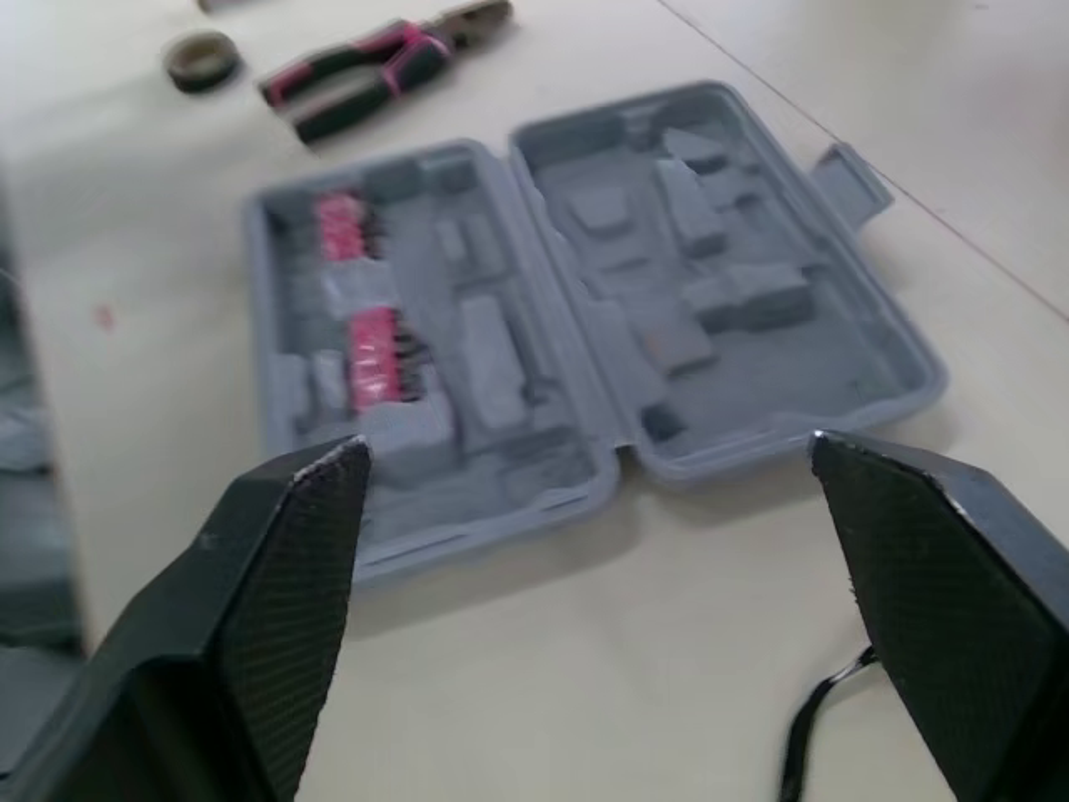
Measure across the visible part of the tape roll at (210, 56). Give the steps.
Physical size ≈ 4.3 cm
Edges: (169, 77), (235, 44)
Apparent size = √((235 - 169)² + (77 - 44)²) = 74 px
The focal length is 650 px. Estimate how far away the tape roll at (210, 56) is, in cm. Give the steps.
Distance = focal length × physical size / apparent size = 650 × 4.3 / 74 = 37.8 cm
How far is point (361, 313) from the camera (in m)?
0.267
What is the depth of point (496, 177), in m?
0.300
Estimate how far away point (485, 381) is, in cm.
25.4
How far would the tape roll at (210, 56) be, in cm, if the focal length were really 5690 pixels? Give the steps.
Distance = focal length × physical size / apparent size = 5690 × 4.3 / 74 = 330.6 cm
